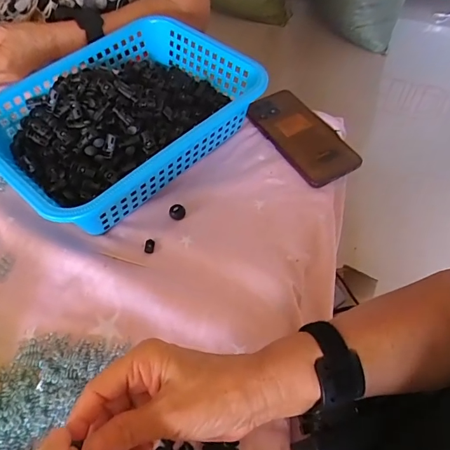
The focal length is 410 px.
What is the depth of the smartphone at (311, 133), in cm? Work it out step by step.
Edge pixels: (264, 96), (340, 178)
Actual span across the line of sight ≈ 14.3 cm
Span in pixels = sqrt((340 - 264)^2 + (178 - 96)^2) = 112 px
Depth = focal length * actual span / span in pixels = 410 * 14.3 / 112 = 52.3 cm
